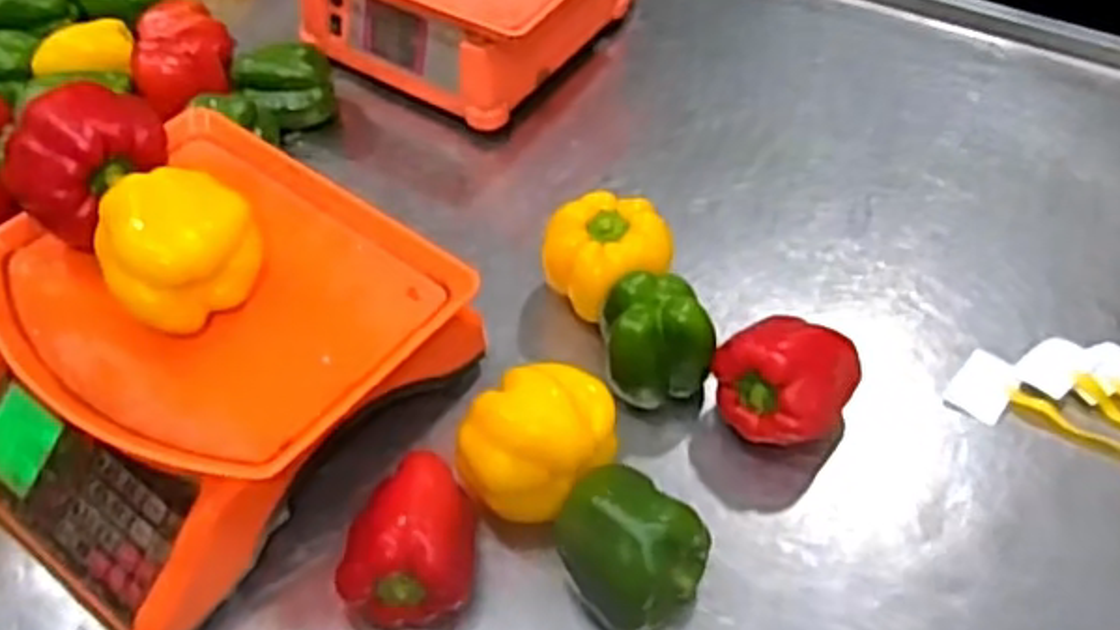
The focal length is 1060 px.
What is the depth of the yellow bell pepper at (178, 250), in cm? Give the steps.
Endpoints: (93, 250), (263, 250)
Physical size ≈ 10.5 cm
Size in pixels = 263 - 93 = 170 px
Distance = focal length * physical size / size in pixels = 1060 * 10.5 / 170 = 65.5 cm
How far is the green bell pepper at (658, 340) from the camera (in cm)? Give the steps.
Endpoints: (658, 272), (658, 409)
Physical size ≈ 9.9 cm
Size in pixels = 409 - 272 = 137 px
Distance = focal length * physical size / size in pixels = 1060 * 9.9 / 137 = 76.6 cm
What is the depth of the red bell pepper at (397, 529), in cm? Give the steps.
Endpoints: (411, 450), (410, 629)
Physical size ≈ 11.1 cm
Size in pixels = sqrt((411 - 410)^2 + (629 - 450)^2) = 179 px
Distance = focal length * physical size / size in pixels = 1060 * 11.1 / 179 = 65.7 cm
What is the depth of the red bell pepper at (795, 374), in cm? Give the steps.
Endpoints: (712, 375), (861, 375)
Physical size ≈ 10.4 cm
Size in pixels = 861 - 712 = 149 px
Distance = focal length * physical size / size in pixels = 1060 * 10.4 / 149 = 74.0 cm
